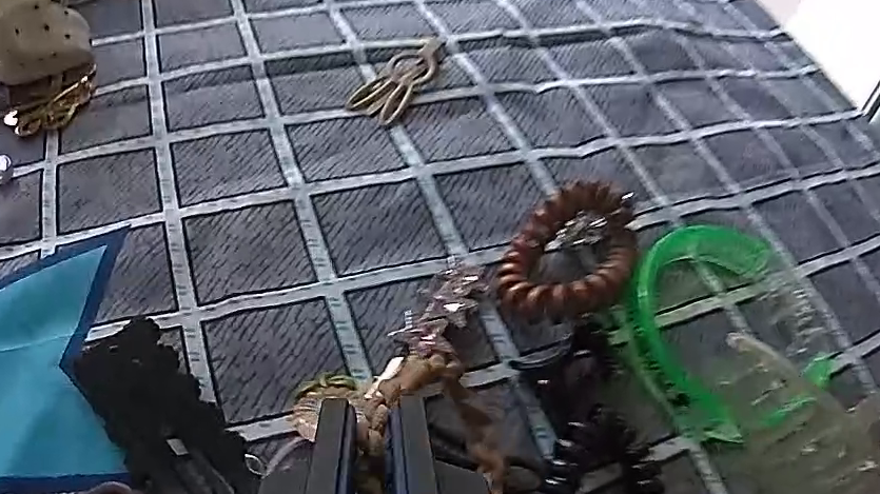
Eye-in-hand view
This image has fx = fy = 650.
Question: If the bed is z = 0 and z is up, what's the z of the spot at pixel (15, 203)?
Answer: Approx. 0.0 inches

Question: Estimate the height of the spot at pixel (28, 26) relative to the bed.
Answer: Approx. 1.0 inches

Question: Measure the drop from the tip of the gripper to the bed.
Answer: Approx. 1.4 inches

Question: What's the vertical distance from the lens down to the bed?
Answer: Approx. 6.3 inches

